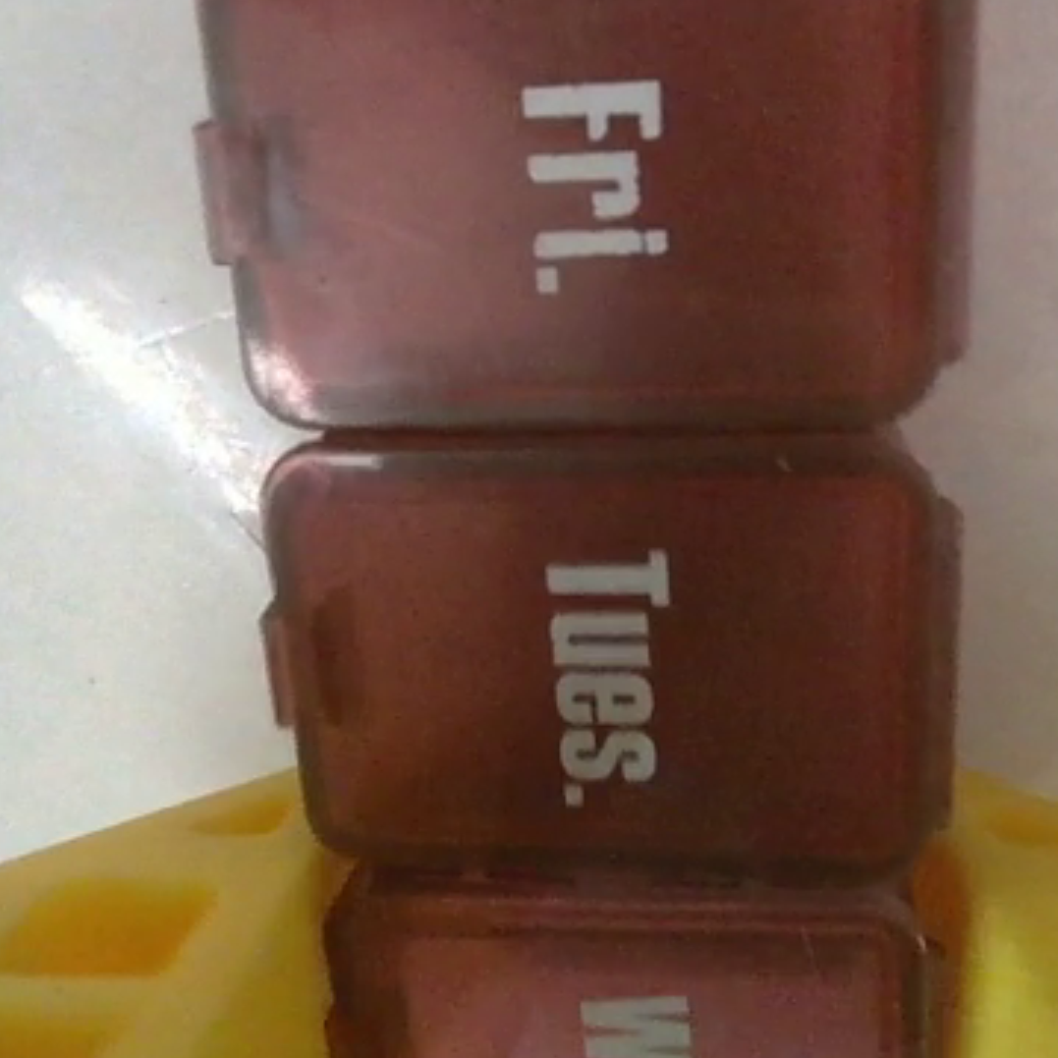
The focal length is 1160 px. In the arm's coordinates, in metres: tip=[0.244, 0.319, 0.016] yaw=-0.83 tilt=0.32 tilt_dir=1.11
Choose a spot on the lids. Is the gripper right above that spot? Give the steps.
Lids: pixel (234, 187)
Where the gripper would land: (641, 820)
Gap right in the picture: about -0.020 m
Gap up in the picture: about 0.051 m
Picture right, in the arm's axes = (cos(yaw), sin(yaw)) = (cos(-0.83), sin(-0.83)) = (0.675, -0.738)
Picture up, in the arm's axes = (-sin(yaw), cos(yaw)) = (0.738, 0.675)
Move = gap right * picture right + gap up * picture up = -0.020 * (0.675, -0.738) + 0.051 * (0.738, 0.675) = (0.024, 0.049) m
Goal = tip + move = (0.244, 0.319) + (0.024, 0.049) = (0.268, 0.368) m
Length of the move = sqrt(0.024^2 + 0.049^2) = 0.055 m
Lined up (within 0.02 m)? 0.055 >= 0.02, so no
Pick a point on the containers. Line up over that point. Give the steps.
Containers: pixel (584, 172)
Where the gripper would land: (641, 820)
Gap right in the picture: about -0.001 m
Gap up in the picture: about 0.051 m
Picture right, in the arm's axes = (cos(yaw), sin(yaw)) = (cos(-0.83), sin(-0.83)) = (0.675, -0.738)
Picture up, in the arm's axes = (-sin(yaw), cos(yaw)) = (0.738, 0.675)
Move = gap right * picture right + gap up * picture up = -0.001 * (0.675, -0.738) + 0.051 * (0.738, 0.675) = (0.037, 0.035) m
Goal = tip + move = (0.244, 0.319) + (0.037, 0.035) = (0.281, 0.354) m
Length of the move = sqrt(0.037^2 + 0.035^2) = 0.051 m
Lined up before the move (within 0.02 m)? 0.051 >= 0.02, so no
